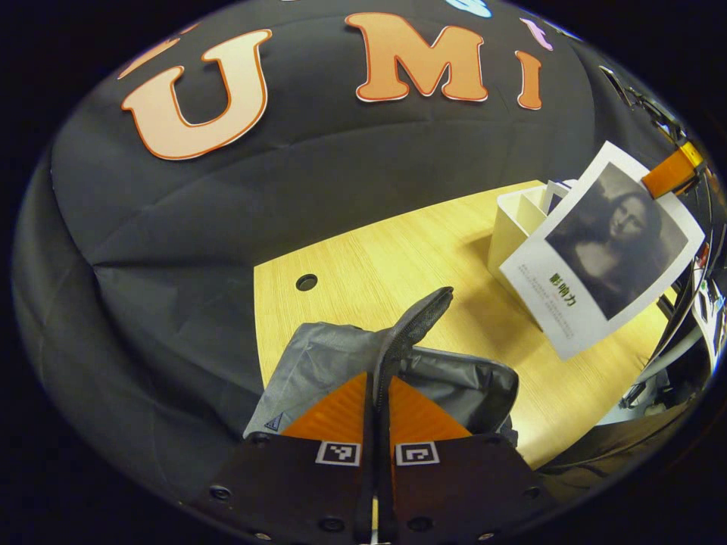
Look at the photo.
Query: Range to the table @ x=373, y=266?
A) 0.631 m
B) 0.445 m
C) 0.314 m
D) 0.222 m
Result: A
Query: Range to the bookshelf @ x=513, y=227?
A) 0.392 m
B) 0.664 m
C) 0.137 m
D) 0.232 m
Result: A
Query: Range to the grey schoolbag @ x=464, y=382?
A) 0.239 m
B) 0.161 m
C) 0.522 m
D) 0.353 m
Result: D
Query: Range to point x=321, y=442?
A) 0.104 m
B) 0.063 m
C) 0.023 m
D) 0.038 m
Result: B
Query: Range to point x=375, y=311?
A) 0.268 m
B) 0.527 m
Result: B
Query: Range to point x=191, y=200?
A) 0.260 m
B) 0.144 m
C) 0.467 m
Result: C
